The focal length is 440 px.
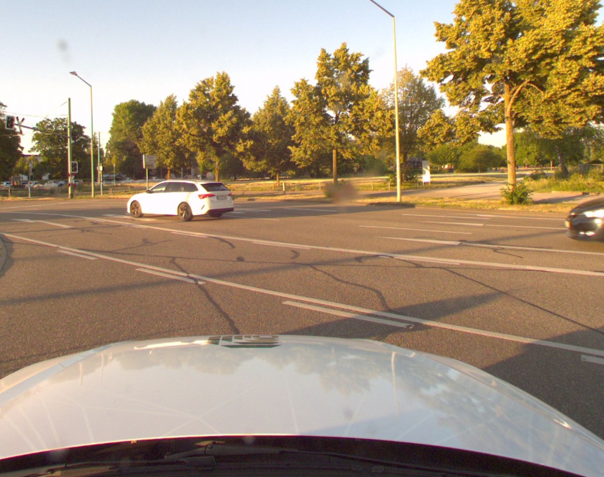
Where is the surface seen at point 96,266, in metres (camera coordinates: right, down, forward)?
(-3.49, 0.49, 7.14)

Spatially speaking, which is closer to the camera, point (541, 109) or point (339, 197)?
point (541, 109)

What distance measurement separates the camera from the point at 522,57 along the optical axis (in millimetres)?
17043

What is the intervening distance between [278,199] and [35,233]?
667 inches

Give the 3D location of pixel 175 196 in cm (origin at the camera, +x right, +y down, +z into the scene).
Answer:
(-458, -145, 1512)

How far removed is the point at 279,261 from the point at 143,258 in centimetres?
252

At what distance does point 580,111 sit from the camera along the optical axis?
17593 mm

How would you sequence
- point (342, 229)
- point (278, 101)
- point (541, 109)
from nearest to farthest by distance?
point (342, 229)
point (541, 109)
point (278, 101)

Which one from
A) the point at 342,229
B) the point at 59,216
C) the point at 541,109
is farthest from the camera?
the point at 541,109

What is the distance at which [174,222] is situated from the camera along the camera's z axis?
1446 cm

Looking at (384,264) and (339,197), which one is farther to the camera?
(339,197)

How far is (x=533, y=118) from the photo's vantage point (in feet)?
61.9

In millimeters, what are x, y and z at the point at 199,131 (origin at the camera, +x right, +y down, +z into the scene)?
(-7421, -7504, 30080)

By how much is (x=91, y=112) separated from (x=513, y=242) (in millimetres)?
34161

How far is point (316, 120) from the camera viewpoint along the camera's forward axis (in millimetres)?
24964

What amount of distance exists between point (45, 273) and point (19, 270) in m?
0.63

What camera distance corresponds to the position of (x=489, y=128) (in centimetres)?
2166

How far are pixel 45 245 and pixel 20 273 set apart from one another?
10.6 ft

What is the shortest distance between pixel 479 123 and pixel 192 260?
1694cm

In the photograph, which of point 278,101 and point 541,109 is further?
point 278,101

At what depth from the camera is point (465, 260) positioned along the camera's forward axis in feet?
27.6

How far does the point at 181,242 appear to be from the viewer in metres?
10.1

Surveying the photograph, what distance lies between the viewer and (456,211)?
18735 millimetres
